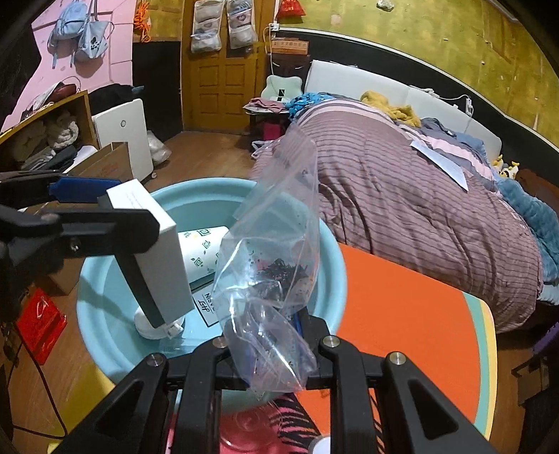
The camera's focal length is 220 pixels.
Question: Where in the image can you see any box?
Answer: (161, 260)

